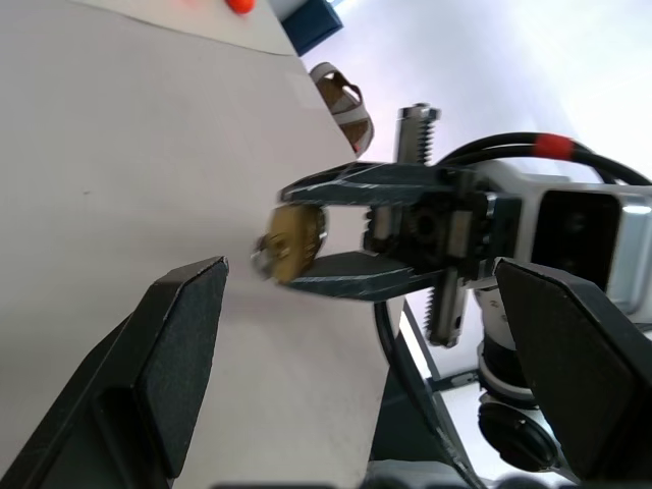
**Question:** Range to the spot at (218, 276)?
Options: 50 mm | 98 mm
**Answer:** 98 mm

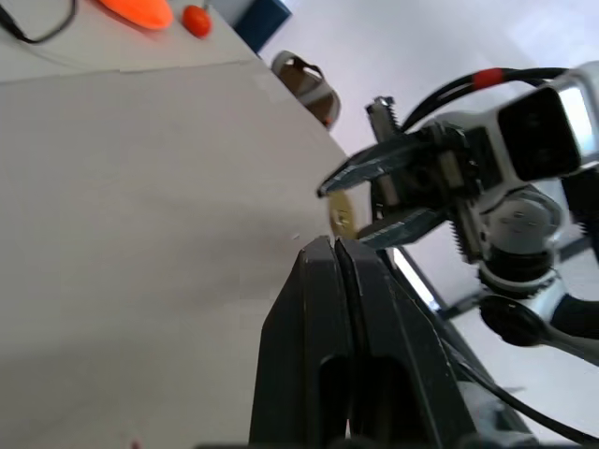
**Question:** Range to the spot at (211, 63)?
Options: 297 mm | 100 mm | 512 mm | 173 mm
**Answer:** 512 mm

